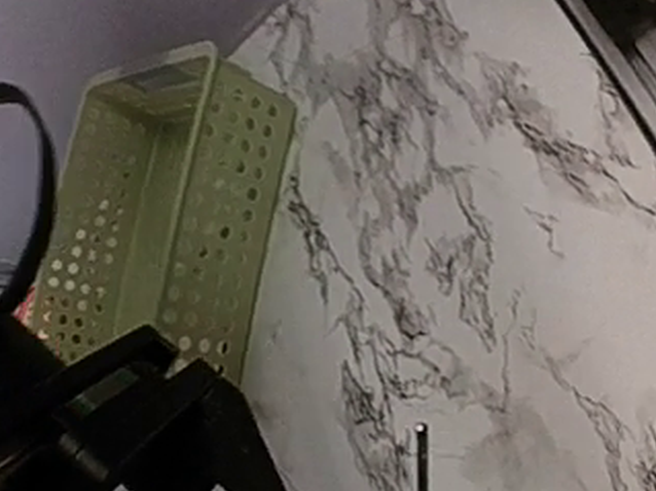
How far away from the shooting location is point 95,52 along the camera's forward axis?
2.051ft

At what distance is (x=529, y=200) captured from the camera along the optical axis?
342 mm

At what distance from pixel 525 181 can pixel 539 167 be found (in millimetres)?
11

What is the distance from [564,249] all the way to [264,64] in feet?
0.991

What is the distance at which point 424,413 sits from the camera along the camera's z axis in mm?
359

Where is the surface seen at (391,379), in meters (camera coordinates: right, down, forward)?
(0.035, 0.074, 0.380)

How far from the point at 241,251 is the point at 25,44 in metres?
0.326

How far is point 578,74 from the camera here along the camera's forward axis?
1.104 feet

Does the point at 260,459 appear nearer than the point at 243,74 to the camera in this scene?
Yes

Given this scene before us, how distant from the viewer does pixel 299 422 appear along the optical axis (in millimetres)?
423

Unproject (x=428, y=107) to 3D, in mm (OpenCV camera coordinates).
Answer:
(59, -82, 404)

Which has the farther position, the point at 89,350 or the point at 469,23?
the point at 89,350

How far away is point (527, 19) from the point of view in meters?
0.367

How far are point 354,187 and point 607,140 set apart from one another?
0.165m

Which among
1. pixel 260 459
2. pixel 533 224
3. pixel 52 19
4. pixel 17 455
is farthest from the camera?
pixel 52 19

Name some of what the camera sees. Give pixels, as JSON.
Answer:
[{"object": "basket", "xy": [167, 218]}]

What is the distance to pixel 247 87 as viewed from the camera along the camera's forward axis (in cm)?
45.3

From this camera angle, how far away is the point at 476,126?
0.377m
